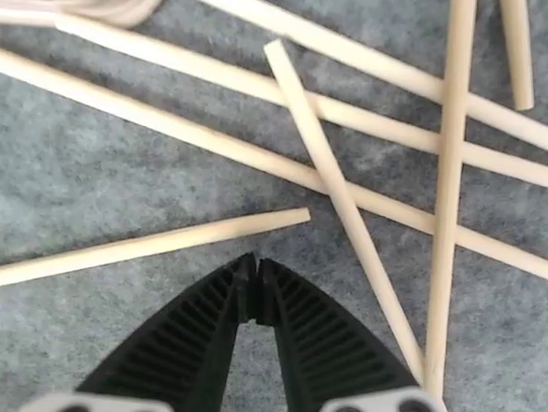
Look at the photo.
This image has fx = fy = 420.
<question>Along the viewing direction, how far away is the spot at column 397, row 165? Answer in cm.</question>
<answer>12.8 centimetres</answer>
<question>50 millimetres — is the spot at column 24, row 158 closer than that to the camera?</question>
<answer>no</answer>
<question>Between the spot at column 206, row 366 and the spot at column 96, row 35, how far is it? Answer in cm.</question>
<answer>8.7 centimetres</answer>
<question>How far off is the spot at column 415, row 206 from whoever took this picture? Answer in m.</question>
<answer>0.133 metres</answer>
